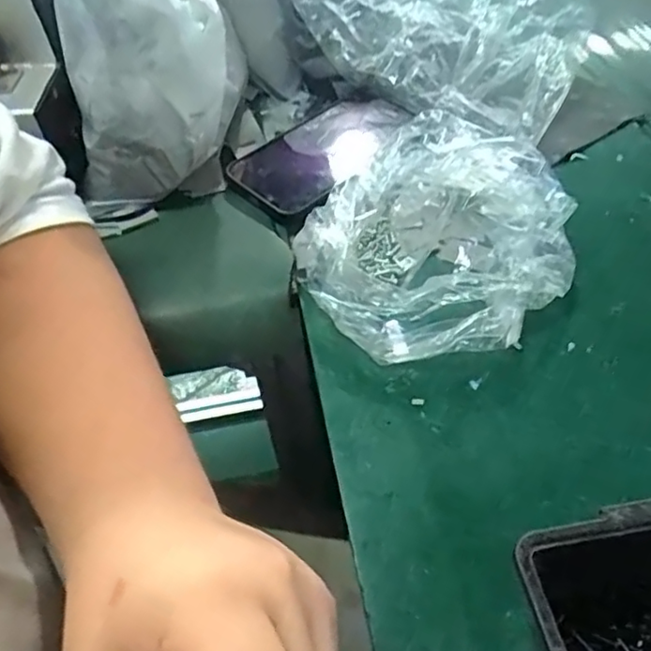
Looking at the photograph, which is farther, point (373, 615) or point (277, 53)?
point (277, 53)

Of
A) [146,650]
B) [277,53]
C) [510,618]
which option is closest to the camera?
[146,650]

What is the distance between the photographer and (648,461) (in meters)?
0.307

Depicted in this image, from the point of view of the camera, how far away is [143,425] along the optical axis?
0.267 meters

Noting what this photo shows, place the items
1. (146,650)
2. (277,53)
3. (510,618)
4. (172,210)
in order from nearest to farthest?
(146,650) → (510,618) → (172,210) → (277,53)

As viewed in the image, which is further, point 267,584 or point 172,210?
point 172,210

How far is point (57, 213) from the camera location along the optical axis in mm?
313

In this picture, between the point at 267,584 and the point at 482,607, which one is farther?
the point at 482,607

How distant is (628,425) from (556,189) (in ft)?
0.472

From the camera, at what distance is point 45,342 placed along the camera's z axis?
0.276 meters

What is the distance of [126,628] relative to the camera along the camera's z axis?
0.170 metres

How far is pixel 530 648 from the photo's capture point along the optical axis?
257mm

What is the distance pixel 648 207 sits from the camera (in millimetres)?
415

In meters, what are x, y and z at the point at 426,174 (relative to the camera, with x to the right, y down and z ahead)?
(0.065, -0.097, 0.398)

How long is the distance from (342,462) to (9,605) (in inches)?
6.17

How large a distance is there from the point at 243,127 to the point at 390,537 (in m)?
0.322

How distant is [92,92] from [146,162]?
0.051 m

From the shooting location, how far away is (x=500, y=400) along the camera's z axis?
0.331 m

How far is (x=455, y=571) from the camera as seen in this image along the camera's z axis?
278 millimetres

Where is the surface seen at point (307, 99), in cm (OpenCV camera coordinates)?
(-1.5, -19.0, 51.9)

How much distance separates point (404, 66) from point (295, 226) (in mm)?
178

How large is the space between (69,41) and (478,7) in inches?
12.80

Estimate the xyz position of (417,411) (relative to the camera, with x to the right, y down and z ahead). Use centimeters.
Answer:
(4.9, 4.6, 32.9)
